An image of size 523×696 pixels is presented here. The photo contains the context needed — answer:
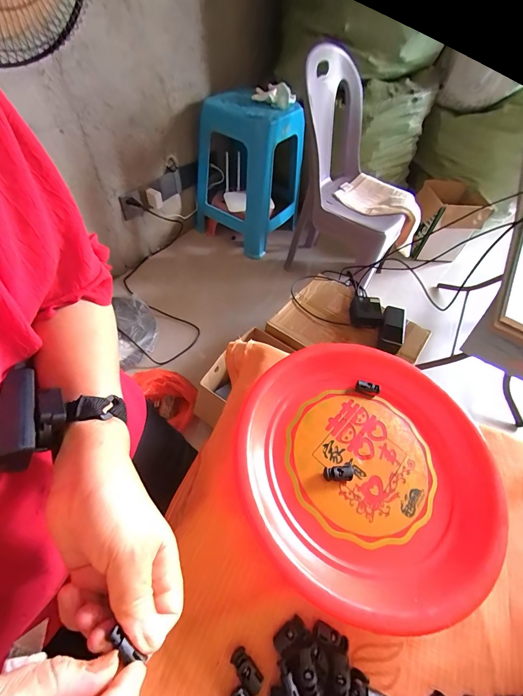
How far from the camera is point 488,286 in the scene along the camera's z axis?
3.947 ft

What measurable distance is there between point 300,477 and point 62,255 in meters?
0.295

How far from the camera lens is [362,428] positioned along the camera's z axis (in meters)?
0.343

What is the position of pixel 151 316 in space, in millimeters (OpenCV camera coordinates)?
(-371, -105, 1043)

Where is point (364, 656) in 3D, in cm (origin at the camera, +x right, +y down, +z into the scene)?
(8.3, 24.7, 24.8)

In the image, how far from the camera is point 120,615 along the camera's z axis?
190 mm

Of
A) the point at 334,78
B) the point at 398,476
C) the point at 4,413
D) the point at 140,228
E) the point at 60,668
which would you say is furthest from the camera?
the point at 140,228

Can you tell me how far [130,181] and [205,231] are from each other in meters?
0.354

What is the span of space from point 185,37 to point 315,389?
117.0 centimetres

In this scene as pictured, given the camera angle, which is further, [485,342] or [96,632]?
[485,342]

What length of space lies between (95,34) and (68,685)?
115.9 cm

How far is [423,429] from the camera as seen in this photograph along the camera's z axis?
0.350 m

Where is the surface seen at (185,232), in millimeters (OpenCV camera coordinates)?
(-334, -508, 1363)

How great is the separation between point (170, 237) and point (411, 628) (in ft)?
4.519

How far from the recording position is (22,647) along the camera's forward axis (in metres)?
0.174

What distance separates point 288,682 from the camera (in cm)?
22.3

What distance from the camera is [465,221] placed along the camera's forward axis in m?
1.228

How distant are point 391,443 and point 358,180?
108.5 cm

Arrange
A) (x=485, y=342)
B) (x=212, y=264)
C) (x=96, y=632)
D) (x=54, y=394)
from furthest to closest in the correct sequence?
(x=212, y=264) → (x=485, y=342) → (x=54, y=394) → (x=96, y=632)

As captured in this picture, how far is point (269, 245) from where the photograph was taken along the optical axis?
1412 mm

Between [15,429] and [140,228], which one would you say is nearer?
[15,429]

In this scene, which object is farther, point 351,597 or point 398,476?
point 398,476

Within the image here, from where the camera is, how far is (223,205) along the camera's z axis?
1.281m
